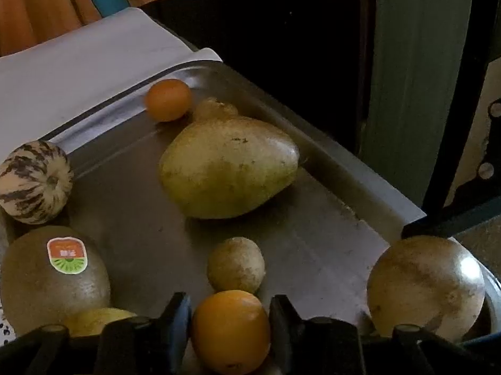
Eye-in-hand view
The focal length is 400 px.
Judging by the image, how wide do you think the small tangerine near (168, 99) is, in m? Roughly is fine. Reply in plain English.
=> Measured across, the small tangerine near (168, 99) comes to 0.04 m.
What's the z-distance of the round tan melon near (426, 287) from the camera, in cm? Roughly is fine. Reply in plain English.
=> From where the picture was taken, the round tan melon near (426, 287) is about 13 cm away.
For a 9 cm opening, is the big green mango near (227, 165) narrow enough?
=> Yes
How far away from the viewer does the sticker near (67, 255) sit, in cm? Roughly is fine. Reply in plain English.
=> The distance between the lens and the sticker near (67, 255) is 17 cm.
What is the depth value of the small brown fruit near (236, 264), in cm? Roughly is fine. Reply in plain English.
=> The small brown fruit near (236, 264) is at a depth of 18 cm.
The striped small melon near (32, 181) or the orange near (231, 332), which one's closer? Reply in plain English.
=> Of the striped small melon near (32, 181) and the orange near (231, 332), the one nearer the lens is the orange.
